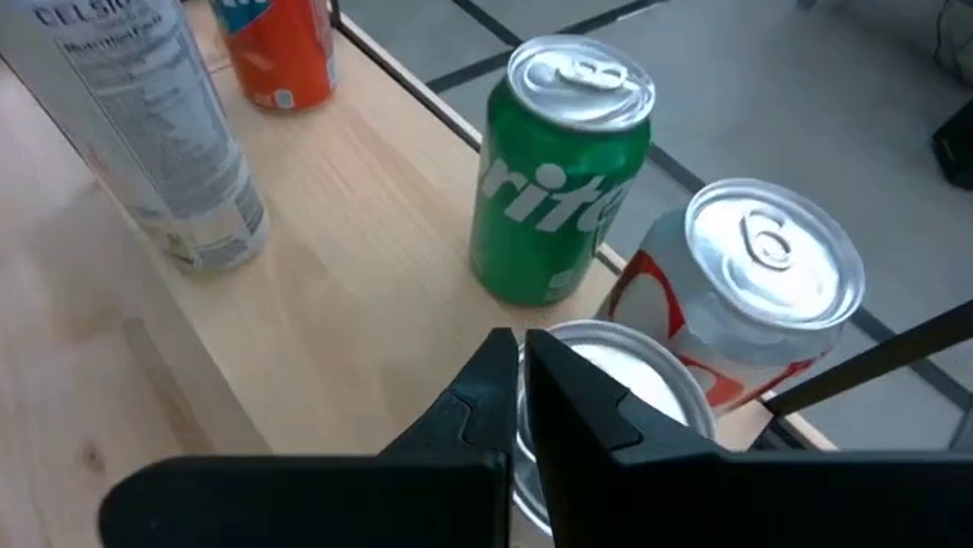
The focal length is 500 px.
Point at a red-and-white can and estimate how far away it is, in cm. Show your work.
Location: (750, 288)
Endpoints: (657, 220), (824, 356)
Size in pixels = √((824 - 657)² + (356 - 220)²) = 215 px
Actual size ≈ 6.2 cm
Distance = focal length · actual size / size in pixels = 500 · 6.2 / 215 = 14.4 cm
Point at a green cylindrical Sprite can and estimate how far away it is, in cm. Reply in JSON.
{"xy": [560, 180], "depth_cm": 17.9}
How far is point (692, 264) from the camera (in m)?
0.142
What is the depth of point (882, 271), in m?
1.439
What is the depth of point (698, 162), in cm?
162.4
